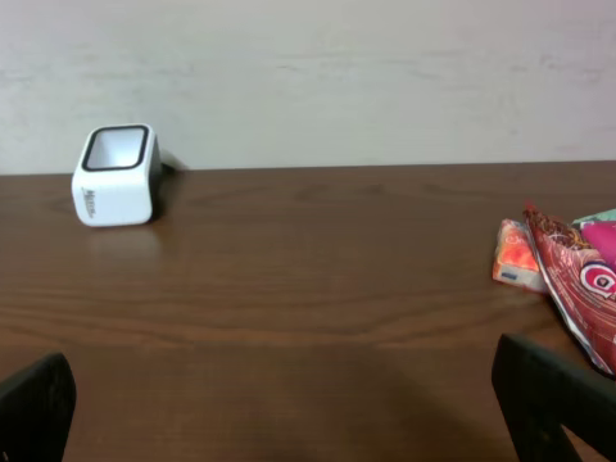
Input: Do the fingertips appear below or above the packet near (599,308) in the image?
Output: below
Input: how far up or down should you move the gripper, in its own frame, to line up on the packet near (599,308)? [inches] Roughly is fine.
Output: 4 down
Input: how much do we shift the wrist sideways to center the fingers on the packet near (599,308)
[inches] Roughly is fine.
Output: 9 right
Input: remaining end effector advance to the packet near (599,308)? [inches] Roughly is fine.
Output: 7
